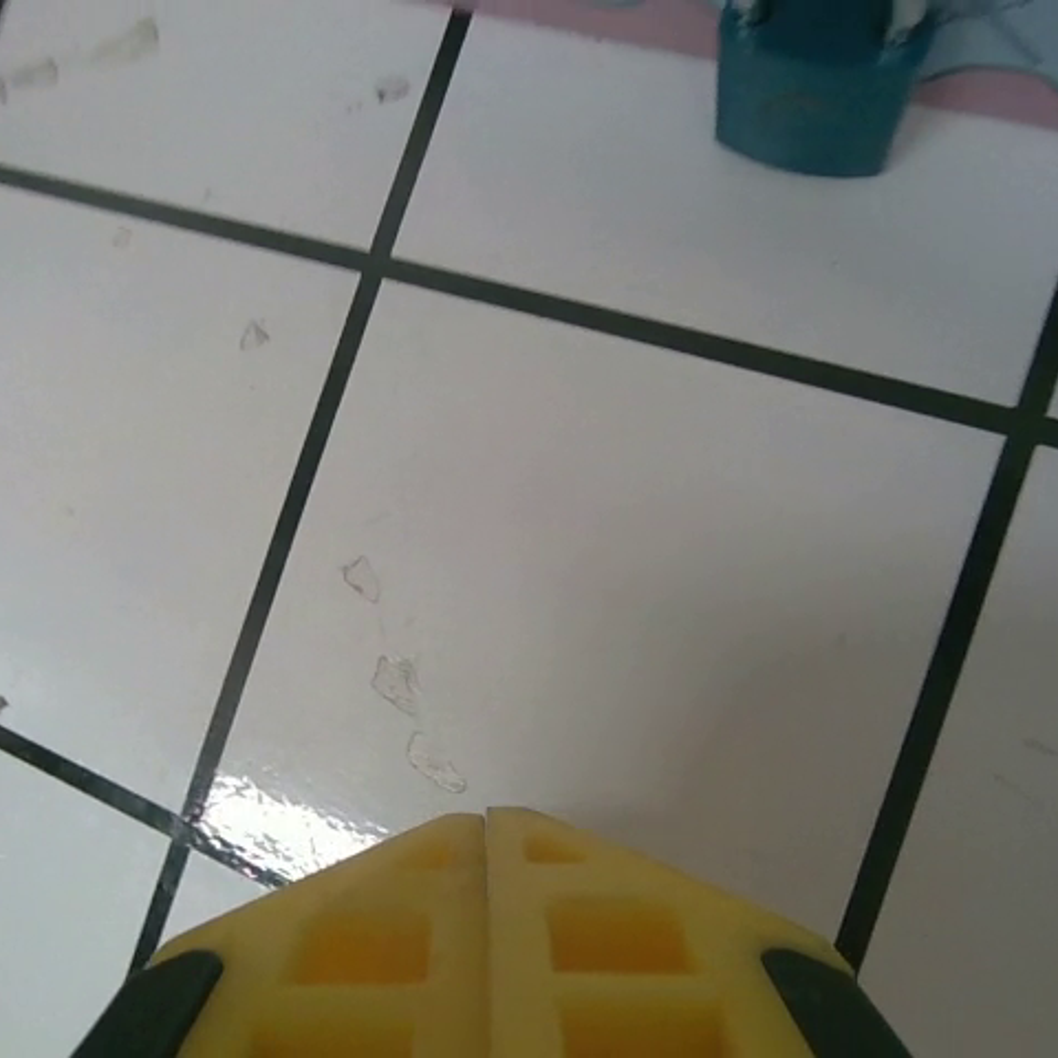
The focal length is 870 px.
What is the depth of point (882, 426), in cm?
12.1
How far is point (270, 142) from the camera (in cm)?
15.3
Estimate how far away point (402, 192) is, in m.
0.14
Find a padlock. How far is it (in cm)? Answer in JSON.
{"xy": [814, 71], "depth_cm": 10.5}
